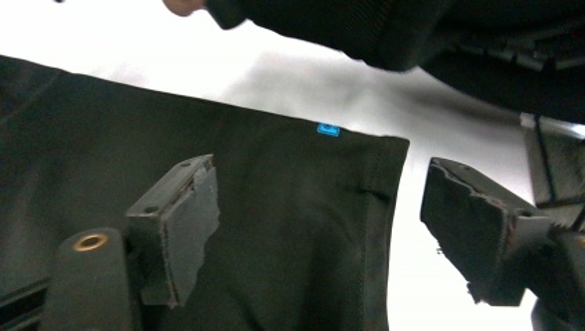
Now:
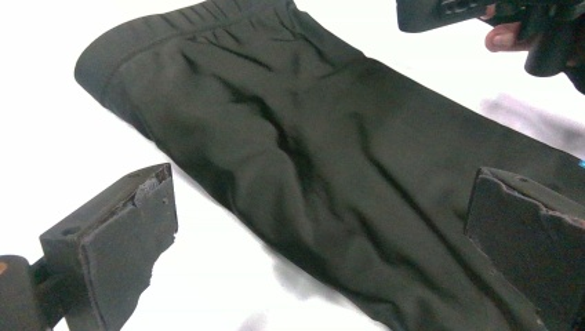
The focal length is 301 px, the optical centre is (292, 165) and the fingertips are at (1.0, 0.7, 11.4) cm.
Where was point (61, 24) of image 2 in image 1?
out of view
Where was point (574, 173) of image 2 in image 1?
[316, 141]
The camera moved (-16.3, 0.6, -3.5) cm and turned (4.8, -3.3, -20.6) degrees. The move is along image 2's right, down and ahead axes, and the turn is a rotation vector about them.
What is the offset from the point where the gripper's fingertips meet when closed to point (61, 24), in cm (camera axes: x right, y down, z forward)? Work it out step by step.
In image 1: out of view, so can't triangulate
Depth ≈ 21.1 cm
Right of the camera ≈ -16.4 cm
Down from the camera ≈ -10.1 cm
Offset = (right, down, depth) - fingertips = (-16.4, -10.1, 21.1) - (1.0, 0.7, 11.4) = (-17.4, -10.8, 9.7) cm
Is that point where the fingertips would close? no
